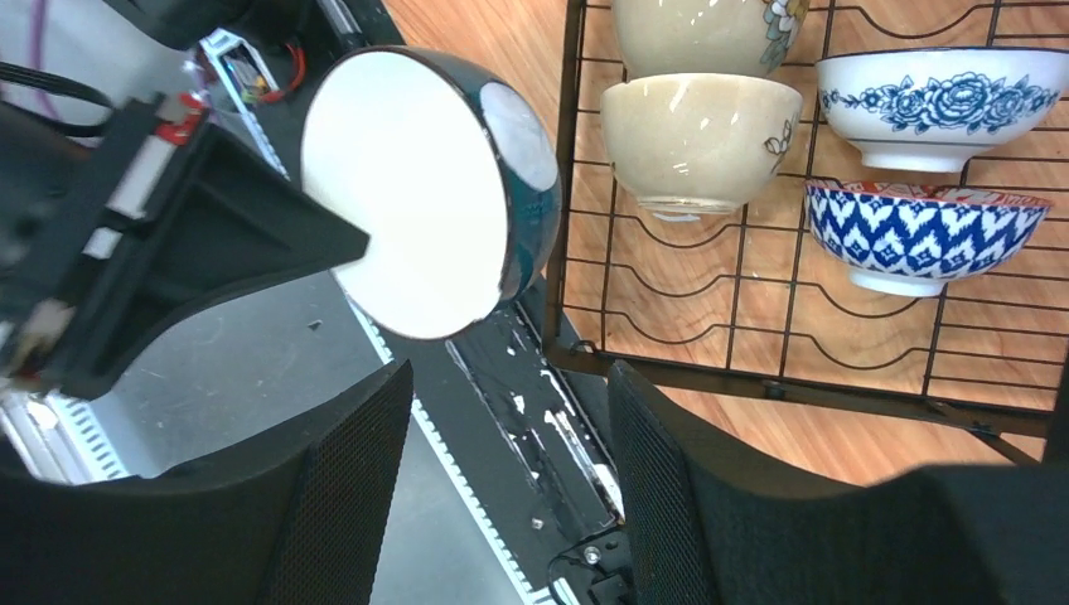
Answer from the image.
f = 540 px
Operator: The beige bowl at x=700, y=129 should sit in the middle of the final image. Adding canvas is not allowed, only trimming: which side, left or right?
Robot: left
Operator: Which thirds line could the patterned bowl at x=918, y=236 reach without crossing the centre of the frame: left or right?
Robot: right
